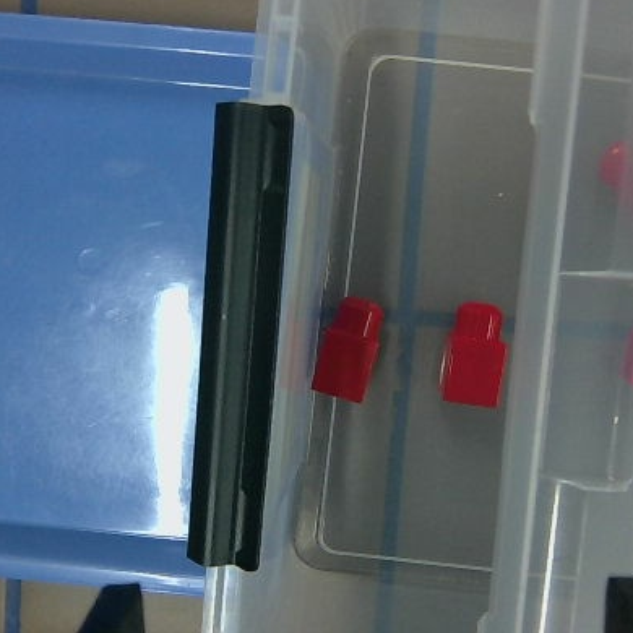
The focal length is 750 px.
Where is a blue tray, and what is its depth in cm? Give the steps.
Location: (34, 151)
Endpoints: (9, 575), (60, 18)
Apparent size = sqrt((60 - 9)**2 + (575 - 18)**2) = 559 px
True size ~ 32.7 cm
Distance from the camera = focal length * true size / apparent size = 750 * 32.7 / 559 = 43.9 cm
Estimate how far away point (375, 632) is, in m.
0.47
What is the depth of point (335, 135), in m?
0.44
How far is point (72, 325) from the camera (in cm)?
46.1
